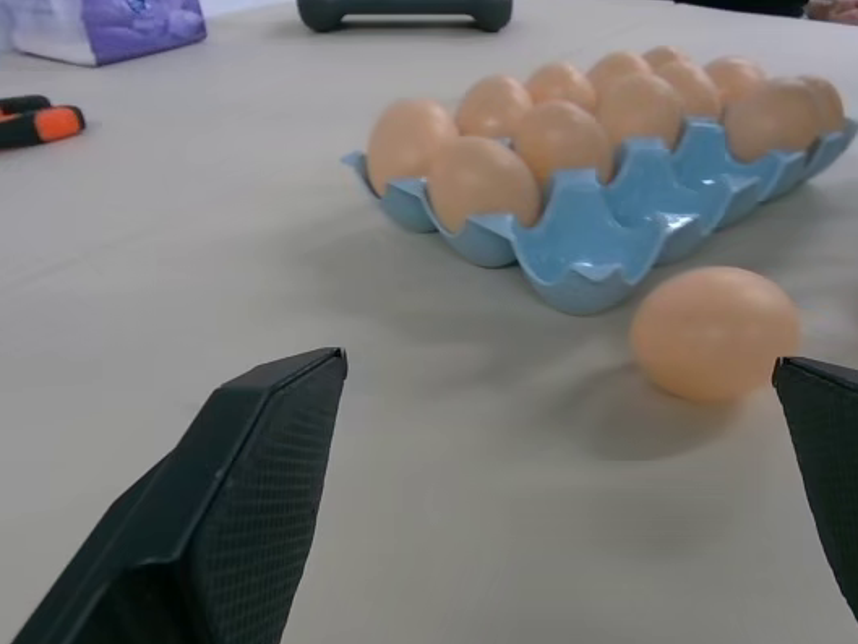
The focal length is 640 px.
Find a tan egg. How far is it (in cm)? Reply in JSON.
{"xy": [709, 334], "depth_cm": 17.8}
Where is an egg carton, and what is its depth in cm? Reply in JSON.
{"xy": [599, 240], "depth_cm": 24.0}
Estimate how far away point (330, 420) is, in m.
0.10
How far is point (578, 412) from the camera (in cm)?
19.1
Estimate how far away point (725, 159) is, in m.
0.29
